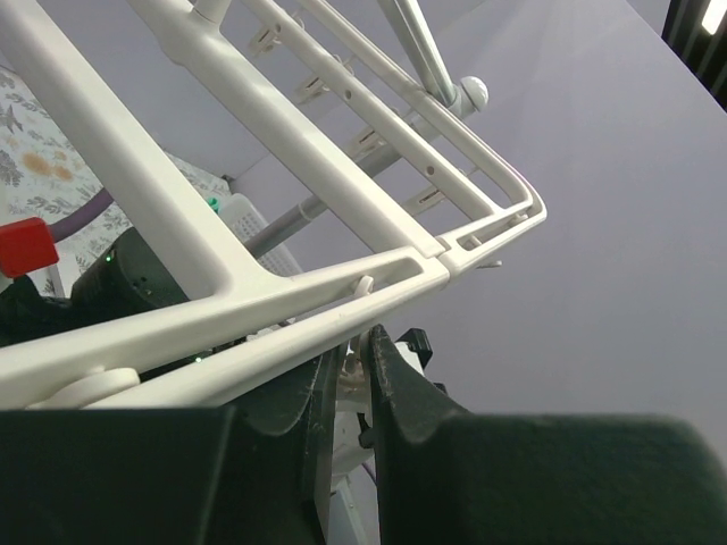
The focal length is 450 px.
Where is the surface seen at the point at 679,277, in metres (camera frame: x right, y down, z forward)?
(0.552, 0.002, 0.747)

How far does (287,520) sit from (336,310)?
55 mm

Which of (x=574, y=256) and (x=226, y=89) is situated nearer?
(x=226, y=89)

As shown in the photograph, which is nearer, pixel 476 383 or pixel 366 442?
pixel 366 442

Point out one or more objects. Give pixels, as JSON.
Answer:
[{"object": "hanger", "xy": [262, 300]}]

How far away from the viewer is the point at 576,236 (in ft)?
2.708

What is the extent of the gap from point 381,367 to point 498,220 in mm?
159

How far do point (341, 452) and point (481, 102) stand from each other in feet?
1.344

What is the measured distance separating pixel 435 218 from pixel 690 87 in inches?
19.88

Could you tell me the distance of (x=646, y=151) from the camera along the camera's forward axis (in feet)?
2.592

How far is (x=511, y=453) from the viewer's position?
0.104ft

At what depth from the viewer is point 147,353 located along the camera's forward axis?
77 millimetres

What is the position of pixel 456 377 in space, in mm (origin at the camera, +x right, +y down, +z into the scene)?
(202, 200, 884)

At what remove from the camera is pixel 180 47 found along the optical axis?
21.8cm

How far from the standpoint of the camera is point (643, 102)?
0.803 metres

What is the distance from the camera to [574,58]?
870 millimetres

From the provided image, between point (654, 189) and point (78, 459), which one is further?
point (654, 189)

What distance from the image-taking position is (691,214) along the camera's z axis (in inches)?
29.49
